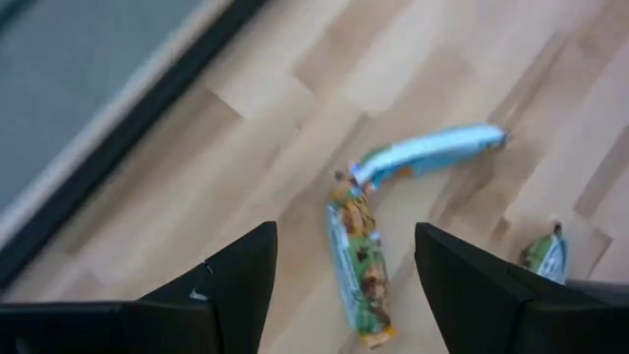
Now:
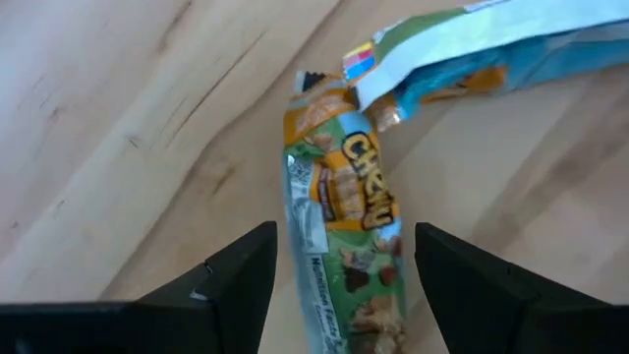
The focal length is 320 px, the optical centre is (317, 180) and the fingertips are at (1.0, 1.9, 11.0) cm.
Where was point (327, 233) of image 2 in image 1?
[348, 238]
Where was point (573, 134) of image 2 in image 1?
[451, 192]
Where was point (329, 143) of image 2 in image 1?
[347, 199]
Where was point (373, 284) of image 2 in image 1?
[370, 258]
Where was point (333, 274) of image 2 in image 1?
[352, 255]
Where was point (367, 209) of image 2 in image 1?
[364, 226]
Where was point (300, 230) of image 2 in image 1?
[336, 238]
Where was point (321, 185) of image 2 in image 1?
[345, 217]
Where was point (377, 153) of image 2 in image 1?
[367, 204]
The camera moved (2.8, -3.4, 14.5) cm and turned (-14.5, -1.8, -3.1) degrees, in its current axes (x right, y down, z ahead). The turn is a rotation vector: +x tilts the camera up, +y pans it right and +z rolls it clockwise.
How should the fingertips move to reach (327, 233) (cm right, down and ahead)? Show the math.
Same point in image 1: (348, 238)
Lens distortion: small
Without the rotation = (348, 238) rotated by (14.5, 1.8, 3.1) degrees = (357, 158)
Parallax in y = 158 − 233 = -75 px
Pixels from centre = 158 − 180 = -22 px
Depth = (focal length × move down − pixels from centre × move ahead) / parallax = (320 × (-3.4) − (-22) × 14.5) / (-75) = (-1088 − (-319)) / (-75) = -769 / (-75) = 10.3 cm
Right of the camera = (x − centre x) × depth / focal length = (327 − 317) × 10.3 / 320 = 0.3 cm
Down from the camera = (y − centre y) × depth / focal length = (233 − 180) × 10.3 / 320 = 1.7 cm
Offset = (right, down, depth) − fingertips = (0.3, 1.7, 10.3) − (1.0, 1.9, 11.0) = (-0.7, -0.2, -0.7) cm
Would closing now pinch that exact spot? yes
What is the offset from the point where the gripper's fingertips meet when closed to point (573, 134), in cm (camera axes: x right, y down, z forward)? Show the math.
Same point in image 1: (451, 192)
Lens distortion: small
Without the rotation = (451, 192) rotated by (14.5, 1.8, 3.1) degrees = (467, 117)
Parallax in x = 467 − 573 = -106 px
Pixels from centre = 467 − 317 = 150 px
Depth = (focal length × move right − pixels from centre × move ahead) / parallax = (320 × 2.8 − 150 × 14.5) / (-106) = (896 − 2175) / (-106) = -1279 / (-106) = 12.1 cm
Right of the camera = (x − centre x) × depth / focal length = (573 − 317) × 12.1 / 320 = 9.7 cm
Down from the camera = (y − centre y) × depth / focal length = (134 − 180) × 12.1 / 320 = -1.7 cm
Offset = (right, down, depth) − fingertips = (9.7, -1.7, 12.1) − (1.0, 1.9, 11.0) = (8.7, -3.6, 1.1) cm
Would closing now pinch that exact spot? no
